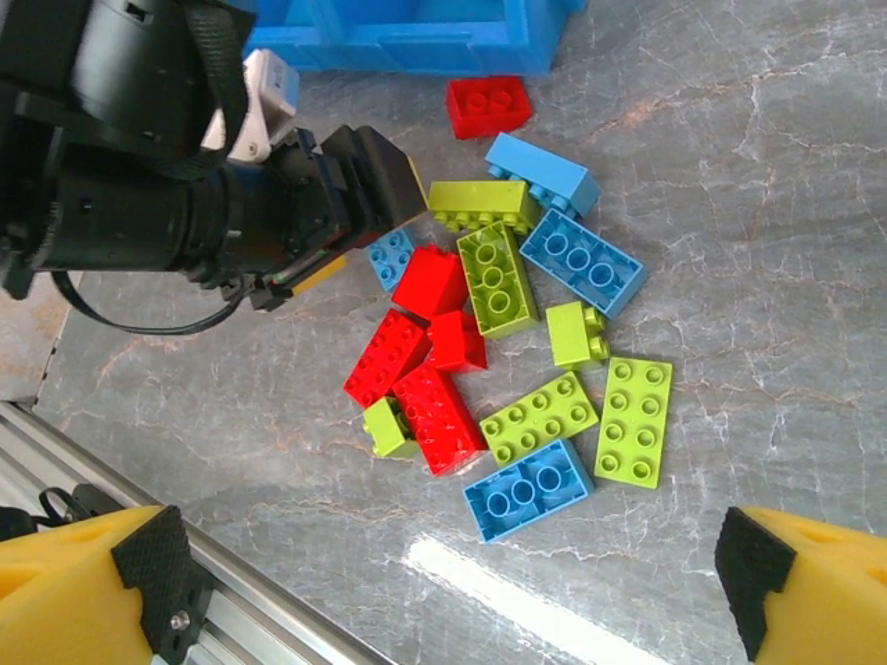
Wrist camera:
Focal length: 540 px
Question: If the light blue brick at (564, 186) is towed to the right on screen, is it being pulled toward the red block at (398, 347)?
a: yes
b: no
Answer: b

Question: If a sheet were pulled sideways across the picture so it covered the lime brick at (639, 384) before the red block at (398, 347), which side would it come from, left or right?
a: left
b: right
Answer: b

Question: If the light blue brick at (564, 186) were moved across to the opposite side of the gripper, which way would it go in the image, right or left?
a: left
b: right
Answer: a

